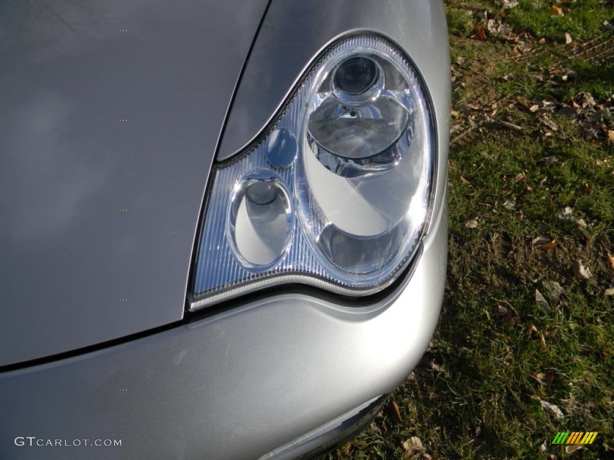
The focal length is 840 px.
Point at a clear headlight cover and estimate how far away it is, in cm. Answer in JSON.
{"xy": [327, 184], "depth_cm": 132.9}
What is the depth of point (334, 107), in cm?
135.8
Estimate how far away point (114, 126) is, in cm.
127.0
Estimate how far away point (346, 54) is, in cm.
131.7
